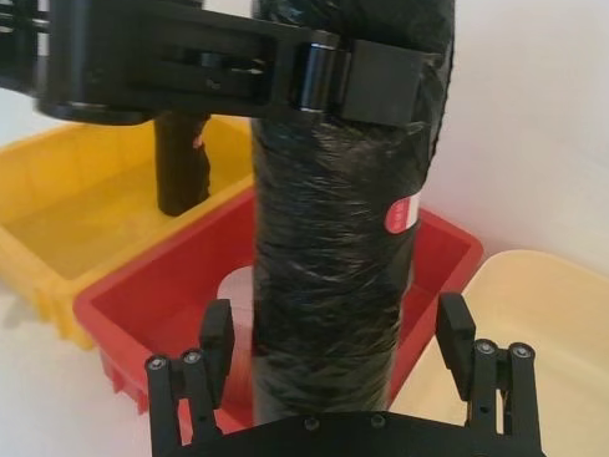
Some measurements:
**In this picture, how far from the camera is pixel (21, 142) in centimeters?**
40.0 cm

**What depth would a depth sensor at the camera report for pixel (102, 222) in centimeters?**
43.9 cm

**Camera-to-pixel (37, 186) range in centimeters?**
42.6 cm

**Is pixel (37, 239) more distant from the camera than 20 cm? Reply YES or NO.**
YES

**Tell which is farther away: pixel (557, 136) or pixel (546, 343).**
pixel (546, 343)

